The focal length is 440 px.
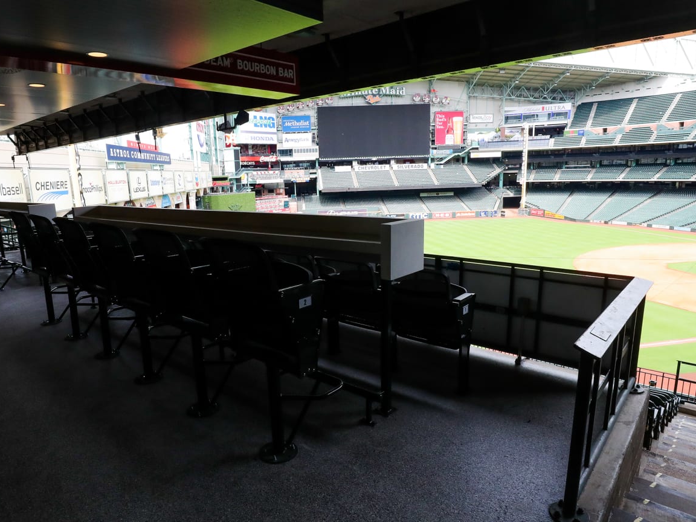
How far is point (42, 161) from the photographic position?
46.4 ft

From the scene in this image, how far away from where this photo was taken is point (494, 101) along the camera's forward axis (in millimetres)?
52077

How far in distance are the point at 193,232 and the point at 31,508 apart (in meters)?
2.82

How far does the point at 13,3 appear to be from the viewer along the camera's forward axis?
2181mm

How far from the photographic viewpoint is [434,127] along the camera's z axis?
2009 inches

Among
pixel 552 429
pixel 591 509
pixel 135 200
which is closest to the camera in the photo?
pixel 591 509

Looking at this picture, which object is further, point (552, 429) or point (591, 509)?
point (552, 429)

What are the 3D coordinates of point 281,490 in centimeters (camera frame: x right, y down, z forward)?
(-37, 127, 242)

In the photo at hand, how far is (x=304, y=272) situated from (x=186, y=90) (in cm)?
571

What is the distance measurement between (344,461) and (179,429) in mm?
1189

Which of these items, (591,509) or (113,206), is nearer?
(591,509)

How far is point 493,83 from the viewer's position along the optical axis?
160 feet

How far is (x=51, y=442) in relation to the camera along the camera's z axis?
2.87 metres

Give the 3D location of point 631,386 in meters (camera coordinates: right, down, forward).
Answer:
(2.09, 0.93, 3.29)

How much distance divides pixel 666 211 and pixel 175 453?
42.3 m

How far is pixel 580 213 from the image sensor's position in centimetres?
4003

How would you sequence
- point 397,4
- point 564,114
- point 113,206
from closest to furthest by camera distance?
point 397,4 → point 113,206 → point 564,114

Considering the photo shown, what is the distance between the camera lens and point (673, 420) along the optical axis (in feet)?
21.9

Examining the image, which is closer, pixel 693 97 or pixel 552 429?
pixel 552 429

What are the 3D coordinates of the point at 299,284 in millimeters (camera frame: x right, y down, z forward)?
(-279, 132, 2489)

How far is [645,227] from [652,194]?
5.74 metres

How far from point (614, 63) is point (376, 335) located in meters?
46.2

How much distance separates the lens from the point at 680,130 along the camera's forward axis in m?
39.2
